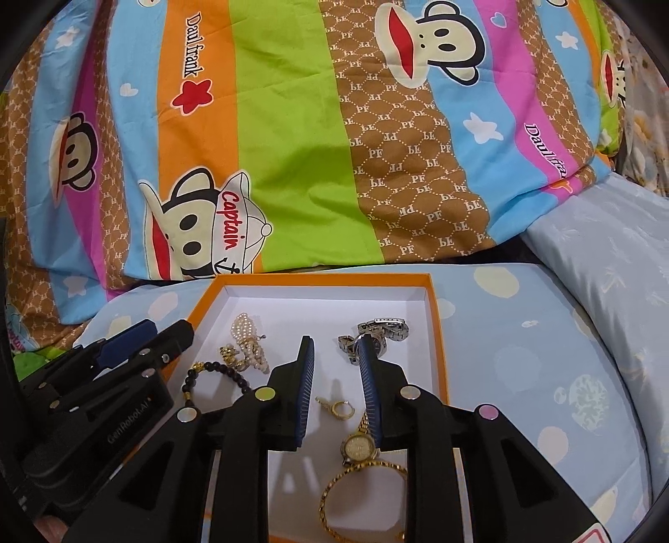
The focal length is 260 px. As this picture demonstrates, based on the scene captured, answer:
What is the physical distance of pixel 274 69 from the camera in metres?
0.280

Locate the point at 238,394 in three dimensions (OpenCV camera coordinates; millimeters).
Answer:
(-75, 87, 176)

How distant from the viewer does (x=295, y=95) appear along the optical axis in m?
0.286

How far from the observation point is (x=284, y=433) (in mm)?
66

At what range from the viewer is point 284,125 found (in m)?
0.292

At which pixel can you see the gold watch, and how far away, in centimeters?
[358, 445], 13.4 centimeters

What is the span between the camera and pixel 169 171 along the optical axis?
0.959 ft

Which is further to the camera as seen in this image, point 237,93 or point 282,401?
point 237,93

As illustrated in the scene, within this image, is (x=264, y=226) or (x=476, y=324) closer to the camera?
(x=476, y=324)

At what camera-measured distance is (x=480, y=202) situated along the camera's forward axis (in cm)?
24.7

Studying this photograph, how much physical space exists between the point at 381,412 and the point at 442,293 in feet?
0.594

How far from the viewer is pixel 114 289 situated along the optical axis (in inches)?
14.70

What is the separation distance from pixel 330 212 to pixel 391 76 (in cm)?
23.2

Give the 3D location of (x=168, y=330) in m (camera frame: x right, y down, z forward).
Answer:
(-0.102, 0.030, 0.132)

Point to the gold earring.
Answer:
(341, 409)

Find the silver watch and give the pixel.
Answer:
(376,334)

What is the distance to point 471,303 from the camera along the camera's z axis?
0.214m

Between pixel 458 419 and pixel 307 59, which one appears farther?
pixel 307 59

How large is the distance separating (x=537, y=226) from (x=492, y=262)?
7.6cm

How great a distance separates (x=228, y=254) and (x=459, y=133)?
0.359 meters
